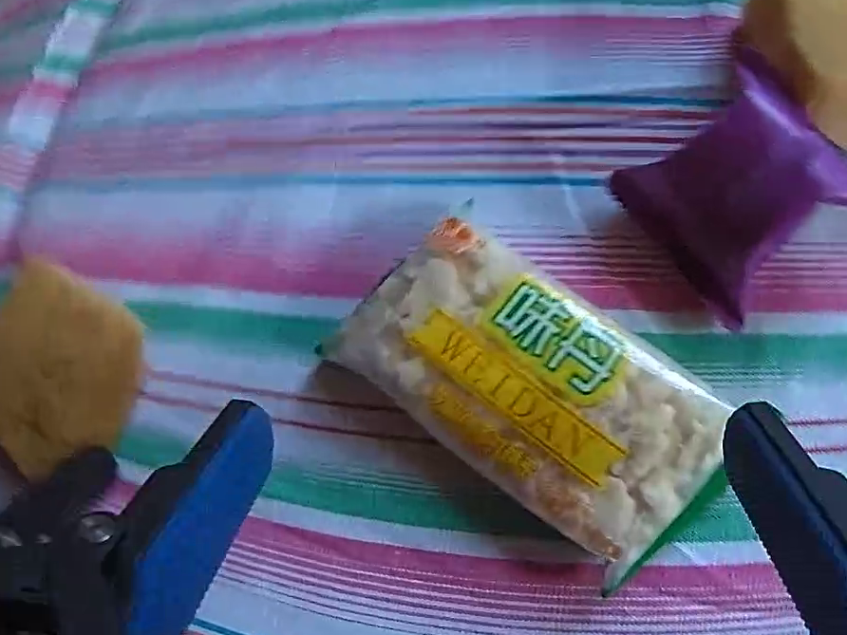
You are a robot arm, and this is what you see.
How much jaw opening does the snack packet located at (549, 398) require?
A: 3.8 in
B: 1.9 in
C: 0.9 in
B: 1.9 in
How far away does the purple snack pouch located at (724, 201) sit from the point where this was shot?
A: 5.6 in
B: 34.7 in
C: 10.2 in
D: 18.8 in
A: 5.6 in
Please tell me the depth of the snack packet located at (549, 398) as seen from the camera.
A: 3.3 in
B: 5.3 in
B: 5.3 in
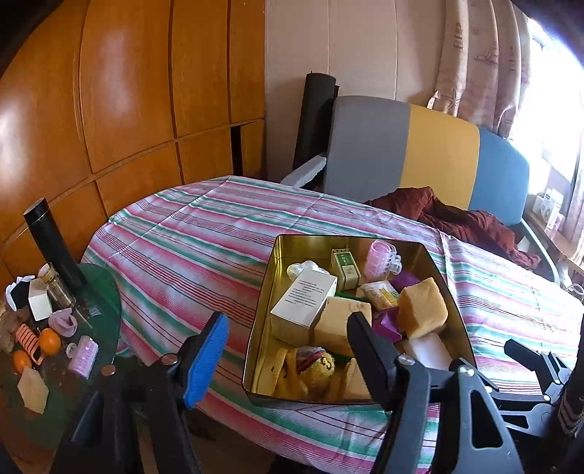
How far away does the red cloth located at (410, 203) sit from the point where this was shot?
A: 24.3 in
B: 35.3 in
A: 24.3 in
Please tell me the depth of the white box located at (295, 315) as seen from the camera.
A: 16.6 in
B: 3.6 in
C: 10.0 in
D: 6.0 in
C: 10.0 in
